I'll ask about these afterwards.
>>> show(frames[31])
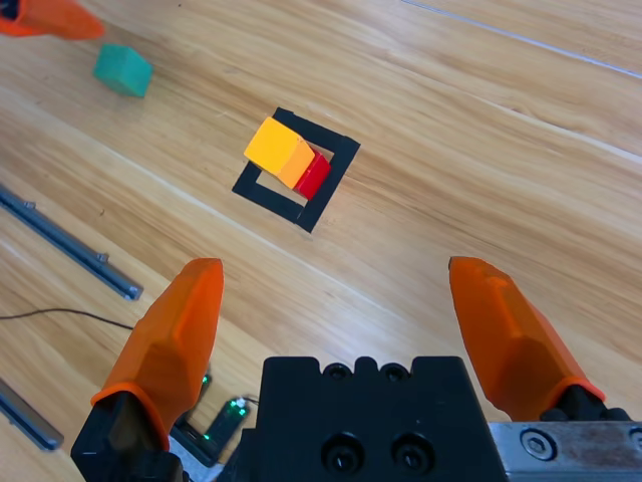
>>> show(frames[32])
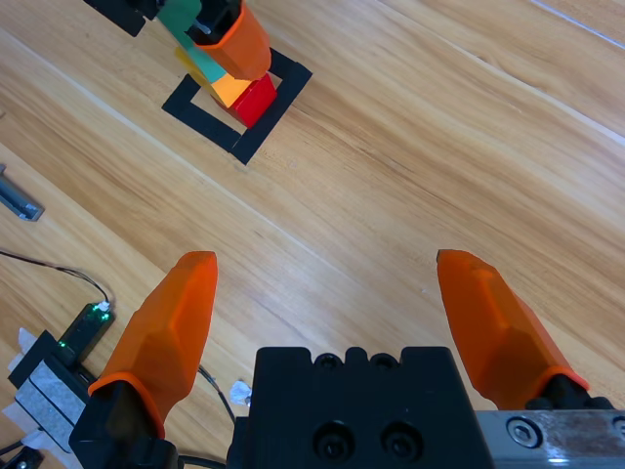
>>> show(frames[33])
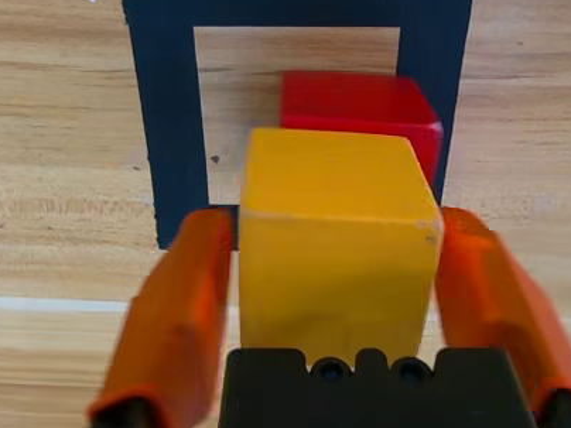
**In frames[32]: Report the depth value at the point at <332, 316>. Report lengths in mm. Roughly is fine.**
318mm.

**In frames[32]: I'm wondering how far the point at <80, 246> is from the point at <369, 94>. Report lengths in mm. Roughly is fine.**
297mm.

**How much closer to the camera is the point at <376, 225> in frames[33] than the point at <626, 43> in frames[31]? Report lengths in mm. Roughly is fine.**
239mm.

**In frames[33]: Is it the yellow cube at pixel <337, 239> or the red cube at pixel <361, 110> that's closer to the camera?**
The yellow cube.

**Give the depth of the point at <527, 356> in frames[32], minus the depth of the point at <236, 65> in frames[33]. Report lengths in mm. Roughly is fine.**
-75mm.

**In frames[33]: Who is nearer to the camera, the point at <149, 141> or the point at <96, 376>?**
The point at <149, 141>.

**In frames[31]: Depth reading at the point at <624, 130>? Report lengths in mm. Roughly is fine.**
335mm.

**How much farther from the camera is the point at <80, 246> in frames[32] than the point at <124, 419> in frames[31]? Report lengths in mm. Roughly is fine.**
270mm.

